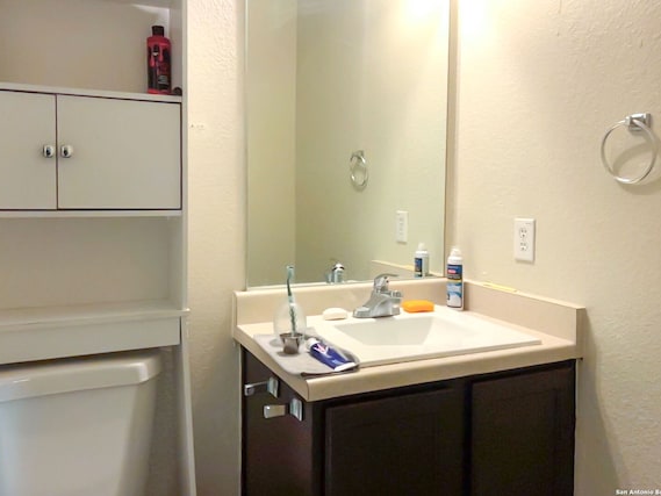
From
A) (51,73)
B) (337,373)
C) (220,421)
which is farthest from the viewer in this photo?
(220,421)

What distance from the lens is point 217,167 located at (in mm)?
1553

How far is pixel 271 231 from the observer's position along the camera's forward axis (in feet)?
5.40

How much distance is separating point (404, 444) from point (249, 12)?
1.19 metres

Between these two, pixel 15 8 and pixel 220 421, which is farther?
pixel 220 421

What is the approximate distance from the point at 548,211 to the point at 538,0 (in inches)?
21.7

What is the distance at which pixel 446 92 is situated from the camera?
1.80 metres

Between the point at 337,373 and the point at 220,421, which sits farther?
the point at 220,421

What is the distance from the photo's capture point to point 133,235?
148 cm

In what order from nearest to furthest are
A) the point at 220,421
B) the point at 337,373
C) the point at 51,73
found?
the point at 337,373, the point at 51,73, the point at 220,421

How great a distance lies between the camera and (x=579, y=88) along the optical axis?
1.36 m

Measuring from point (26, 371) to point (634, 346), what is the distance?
132 cm

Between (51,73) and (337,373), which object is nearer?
(337,373)

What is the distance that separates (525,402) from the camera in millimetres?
1341

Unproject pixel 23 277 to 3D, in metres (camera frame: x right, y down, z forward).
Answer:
(-0.73, 0.07, 1.38)

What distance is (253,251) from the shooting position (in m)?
1.62

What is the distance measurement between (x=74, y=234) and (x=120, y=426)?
1.56 ft

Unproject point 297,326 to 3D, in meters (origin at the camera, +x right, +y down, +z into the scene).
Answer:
(-0.08, 0.19, 1.35)

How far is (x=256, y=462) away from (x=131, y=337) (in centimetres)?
49

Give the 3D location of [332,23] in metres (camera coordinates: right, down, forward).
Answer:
(0.01, -0.69, 1.76)

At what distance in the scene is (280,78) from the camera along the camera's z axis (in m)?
1.64

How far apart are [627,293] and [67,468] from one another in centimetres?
130

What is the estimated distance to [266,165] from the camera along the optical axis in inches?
64.4
